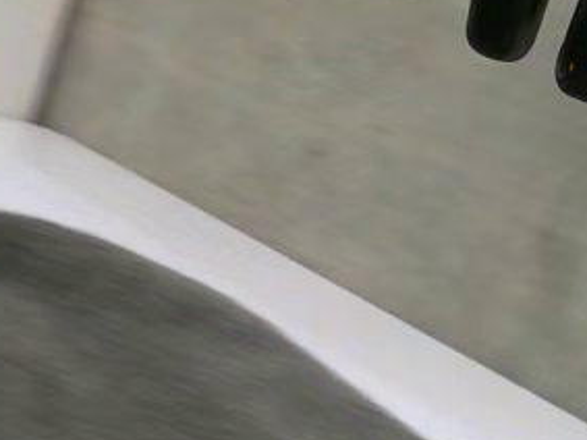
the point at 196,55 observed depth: 33.1 inches
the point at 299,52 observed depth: 30.6 inches
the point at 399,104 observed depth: 28.4 inches
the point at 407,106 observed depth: 28.3 inches
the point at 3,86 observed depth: 35.2 inches
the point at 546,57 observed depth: 25.9 inches
